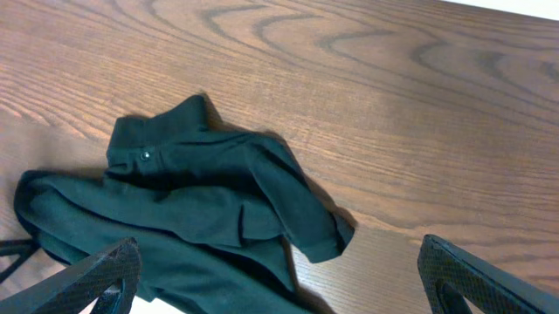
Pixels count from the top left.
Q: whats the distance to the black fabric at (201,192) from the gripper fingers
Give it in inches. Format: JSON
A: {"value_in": 11.7}
